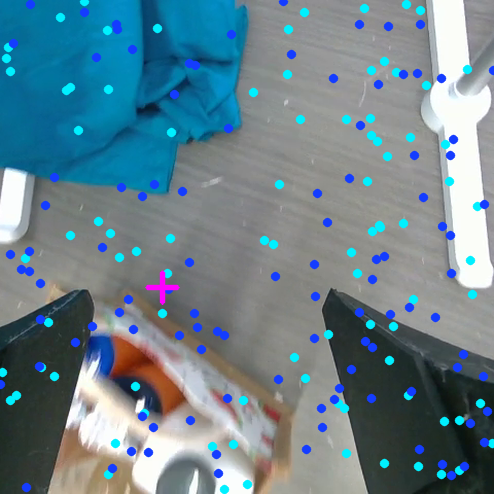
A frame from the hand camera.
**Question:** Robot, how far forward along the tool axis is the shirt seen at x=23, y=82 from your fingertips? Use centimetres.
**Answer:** about 25.0 centimetres

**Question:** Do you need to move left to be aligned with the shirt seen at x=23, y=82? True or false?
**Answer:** true

